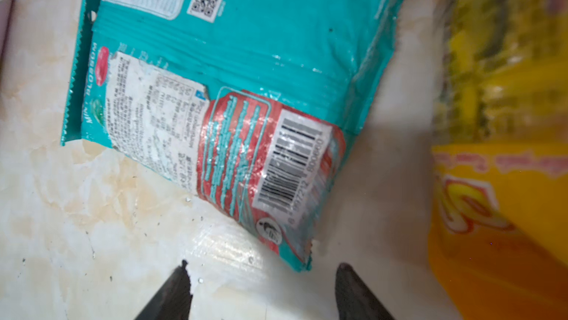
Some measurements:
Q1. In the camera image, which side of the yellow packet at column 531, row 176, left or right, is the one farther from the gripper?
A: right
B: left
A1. A

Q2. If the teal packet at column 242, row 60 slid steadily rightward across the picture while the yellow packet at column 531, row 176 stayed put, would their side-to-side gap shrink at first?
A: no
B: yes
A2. B

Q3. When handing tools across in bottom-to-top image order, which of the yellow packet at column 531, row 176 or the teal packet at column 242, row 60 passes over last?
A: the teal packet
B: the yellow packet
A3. A

